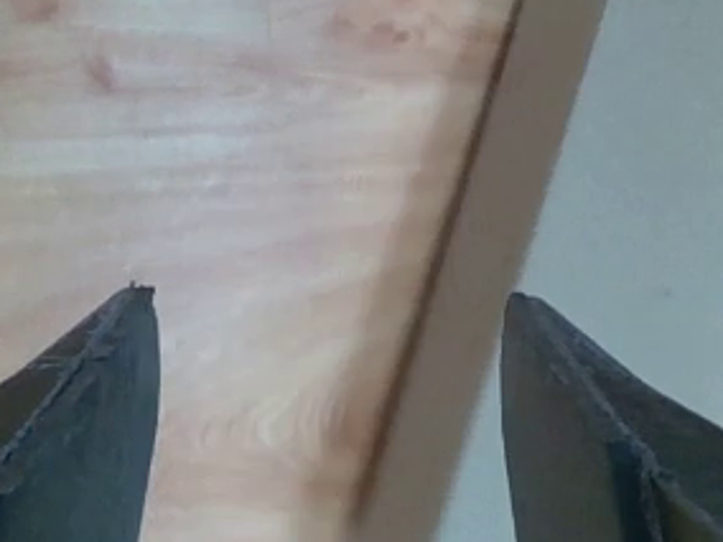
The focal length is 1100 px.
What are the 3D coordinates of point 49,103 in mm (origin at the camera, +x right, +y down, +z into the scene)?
(-69, -37, 239)

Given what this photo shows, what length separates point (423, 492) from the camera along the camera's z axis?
0.275 metres

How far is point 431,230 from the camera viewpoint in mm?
293

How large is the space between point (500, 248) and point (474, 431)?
1.75 inches

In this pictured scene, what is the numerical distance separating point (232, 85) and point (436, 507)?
11.2 cm

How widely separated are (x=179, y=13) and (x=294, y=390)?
0.332 ft

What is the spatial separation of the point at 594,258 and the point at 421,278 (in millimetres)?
49

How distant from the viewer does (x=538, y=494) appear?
4.84 inches

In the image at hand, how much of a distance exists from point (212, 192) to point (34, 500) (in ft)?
0.585

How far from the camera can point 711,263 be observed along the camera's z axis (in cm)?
28.4

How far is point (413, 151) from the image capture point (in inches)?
11.16

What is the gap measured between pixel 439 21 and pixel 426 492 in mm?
117

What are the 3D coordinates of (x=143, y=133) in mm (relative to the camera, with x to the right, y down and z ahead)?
(-50, -32, 250)

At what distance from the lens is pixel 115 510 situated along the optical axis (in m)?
0.119

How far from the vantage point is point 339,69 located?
10.54 inches

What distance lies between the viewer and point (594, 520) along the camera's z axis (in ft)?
0.322

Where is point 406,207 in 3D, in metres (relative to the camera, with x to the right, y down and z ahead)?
(0.011, -0.017, 0.287)

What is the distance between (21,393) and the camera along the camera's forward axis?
0.104 meters
